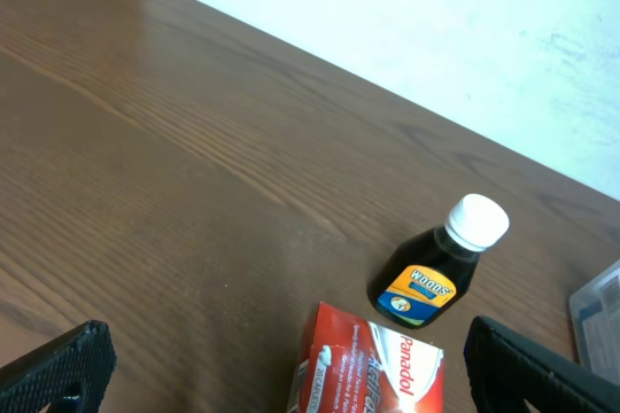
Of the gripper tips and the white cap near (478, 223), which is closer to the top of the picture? the white cap near (478, 223)
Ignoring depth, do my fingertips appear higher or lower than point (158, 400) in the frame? higher
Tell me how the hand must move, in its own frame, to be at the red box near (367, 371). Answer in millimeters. right by 51 / down by 106 / forward by 80
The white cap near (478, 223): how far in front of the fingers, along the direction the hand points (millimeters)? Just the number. 117
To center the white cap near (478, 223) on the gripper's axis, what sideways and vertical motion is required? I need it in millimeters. right by 114 / down by 30
